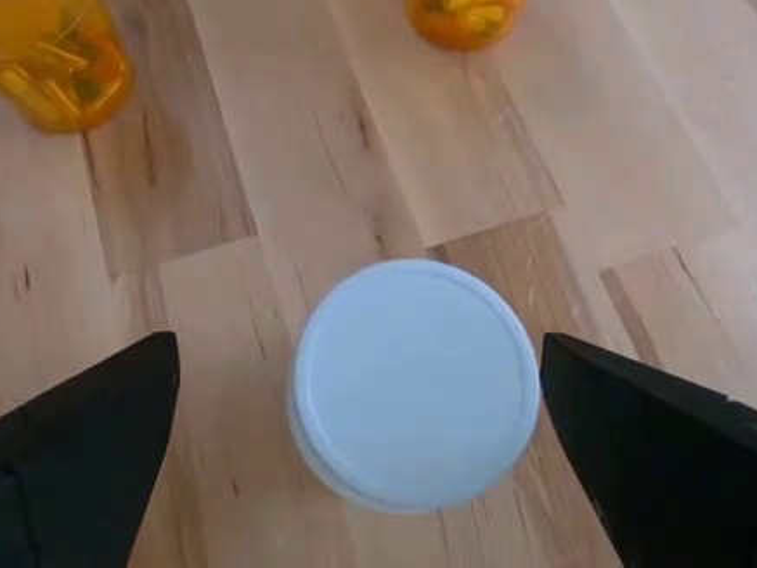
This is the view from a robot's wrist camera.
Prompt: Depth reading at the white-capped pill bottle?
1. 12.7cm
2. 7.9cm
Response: 2

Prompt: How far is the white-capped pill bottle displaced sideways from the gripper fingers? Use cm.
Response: Right 0.4cm

